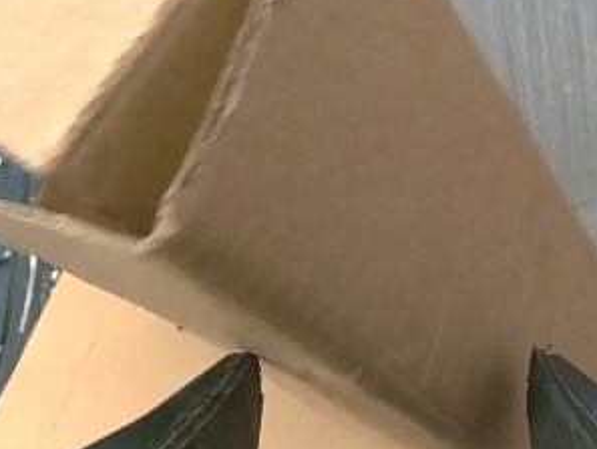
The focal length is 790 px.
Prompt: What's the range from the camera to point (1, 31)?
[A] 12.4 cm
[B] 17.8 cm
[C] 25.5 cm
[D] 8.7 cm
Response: [A] 12.4 cm

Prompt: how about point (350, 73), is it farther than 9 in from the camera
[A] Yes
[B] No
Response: [B] No

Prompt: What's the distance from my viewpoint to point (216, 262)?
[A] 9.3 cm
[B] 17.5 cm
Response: [A] 9.3 cm

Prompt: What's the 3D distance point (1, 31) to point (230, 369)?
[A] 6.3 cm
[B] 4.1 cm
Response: [A] 6.3 cm

